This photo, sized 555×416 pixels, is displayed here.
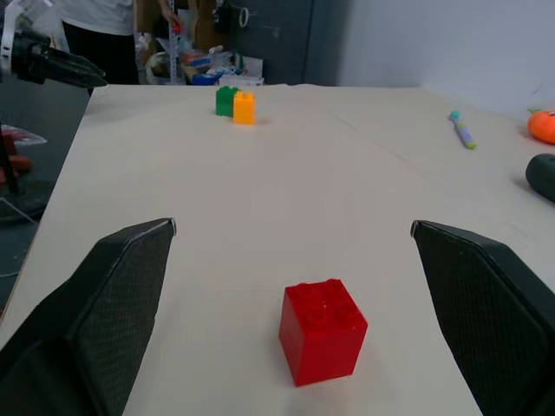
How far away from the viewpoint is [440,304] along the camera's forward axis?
8.6cm

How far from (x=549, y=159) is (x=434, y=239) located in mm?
397

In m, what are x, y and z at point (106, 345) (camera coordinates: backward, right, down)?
(-0.061, -0.030, 0.025)

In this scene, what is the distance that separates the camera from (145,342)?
7.9 cm

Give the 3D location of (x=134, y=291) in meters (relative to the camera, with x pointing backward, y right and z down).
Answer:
(-0.073, -0.029, 0.019)

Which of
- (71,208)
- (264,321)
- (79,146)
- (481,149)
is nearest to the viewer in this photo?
(264,321)

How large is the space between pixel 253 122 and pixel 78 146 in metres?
0.238

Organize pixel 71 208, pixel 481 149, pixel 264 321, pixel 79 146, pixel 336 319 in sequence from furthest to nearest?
1. pixel 481 149
2. pixel 79 146
3. pixel 71 208
4. pixel 264 321
5. pixel 336 319

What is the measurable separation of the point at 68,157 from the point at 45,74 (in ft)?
0.478

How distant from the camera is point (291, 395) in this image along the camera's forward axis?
159mm

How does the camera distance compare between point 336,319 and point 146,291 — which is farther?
point 336,319

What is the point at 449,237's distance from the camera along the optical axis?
8.3cm

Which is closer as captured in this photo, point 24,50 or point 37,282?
point 37,282

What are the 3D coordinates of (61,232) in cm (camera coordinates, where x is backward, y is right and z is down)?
(-25.8, -16.0, 2.1)

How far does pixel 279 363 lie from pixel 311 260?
0.088m

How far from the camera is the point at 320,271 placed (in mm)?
237

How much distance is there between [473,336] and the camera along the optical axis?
72 mm

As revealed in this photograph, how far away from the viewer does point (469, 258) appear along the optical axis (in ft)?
0.243

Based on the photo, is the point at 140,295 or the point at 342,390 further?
the point at 342,390

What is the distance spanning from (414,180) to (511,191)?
0.108m

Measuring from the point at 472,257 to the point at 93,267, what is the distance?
78 millimetres

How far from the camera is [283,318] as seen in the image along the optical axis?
0.580ft

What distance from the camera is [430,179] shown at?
39.2 cm
